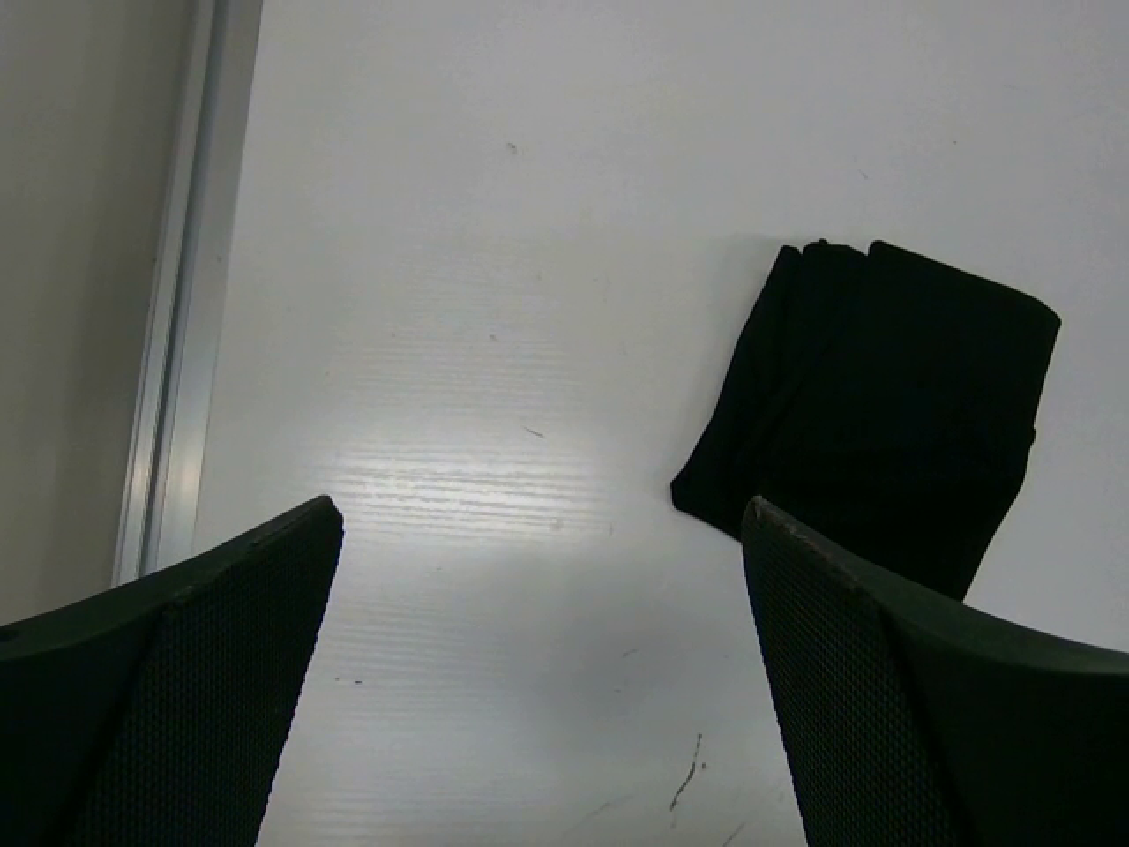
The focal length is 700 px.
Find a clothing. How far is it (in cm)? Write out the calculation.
Pixel: (882, 397)
Opposite edges: (730, 362), (1026, 469)
Size in pixels = sqrt((1026 - 730)**2 + (469 - 362)**2) = 315 px
Real size ~ 17.6 cm
Distance = focal length * real size / size in pixels = 700 * 17.6 / 315 = 39.1 cm
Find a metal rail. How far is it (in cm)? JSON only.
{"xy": [177, 353], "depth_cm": 37.4}
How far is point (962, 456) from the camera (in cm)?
38.0
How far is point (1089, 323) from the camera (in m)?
0.410
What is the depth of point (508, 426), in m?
0.378
